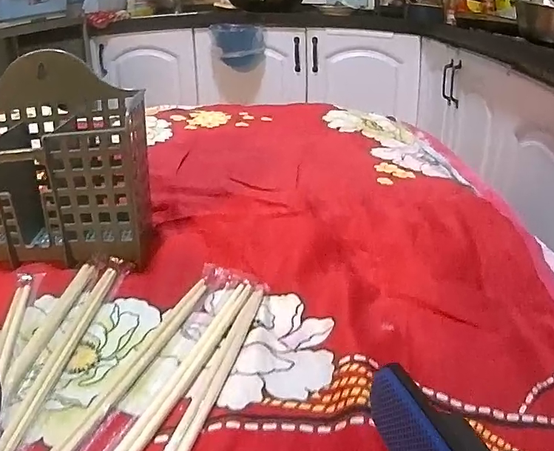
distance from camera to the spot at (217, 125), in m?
0.626 metres

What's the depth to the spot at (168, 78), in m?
1.607 metres

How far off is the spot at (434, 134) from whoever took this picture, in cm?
132.5 centimetres

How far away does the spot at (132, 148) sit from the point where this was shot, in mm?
298 millimetres

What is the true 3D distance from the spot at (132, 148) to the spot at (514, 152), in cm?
66.7 centimetres

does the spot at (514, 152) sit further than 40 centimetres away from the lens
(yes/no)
yes

